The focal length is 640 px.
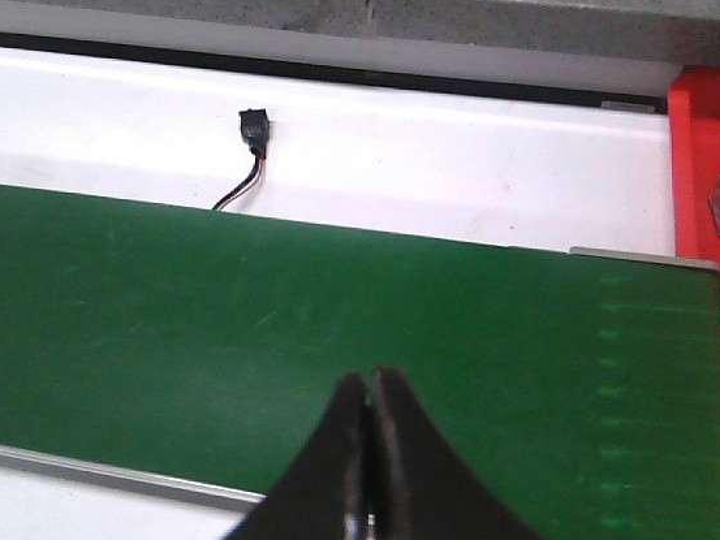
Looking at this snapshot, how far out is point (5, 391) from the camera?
1.086ft

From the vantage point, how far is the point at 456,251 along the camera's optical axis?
348 mm

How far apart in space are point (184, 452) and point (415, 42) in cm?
32.3

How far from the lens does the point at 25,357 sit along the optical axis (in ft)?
1.113

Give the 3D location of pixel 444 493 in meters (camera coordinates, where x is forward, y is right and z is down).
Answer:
(0.075, 0.010, 0.026)

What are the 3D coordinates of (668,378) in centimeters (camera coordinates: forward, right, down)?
(30.7, 14.6, 5.1)

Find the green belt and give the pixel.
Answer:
(281, 327)

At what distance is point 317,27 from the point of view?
1.493ft

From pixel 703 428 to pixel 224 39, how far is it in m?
0.426

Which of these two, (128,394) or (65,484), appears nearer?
(128,394)

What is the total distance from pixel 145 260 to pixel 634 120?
35.6 cm

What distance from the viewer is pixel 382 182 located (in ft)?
1.510

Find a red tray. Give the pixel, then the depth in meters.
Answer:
[706, 210], 0.422 meters

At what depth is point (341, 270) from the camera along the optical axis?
34.8cm

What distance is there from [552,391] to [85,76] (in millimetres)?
453

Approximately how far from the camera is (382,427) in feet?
0.298

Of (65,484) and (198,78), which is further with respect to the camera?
(198,78)

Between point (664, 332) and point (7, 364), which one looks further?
point (7, 364)

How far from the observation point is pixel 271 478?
0.984 feet
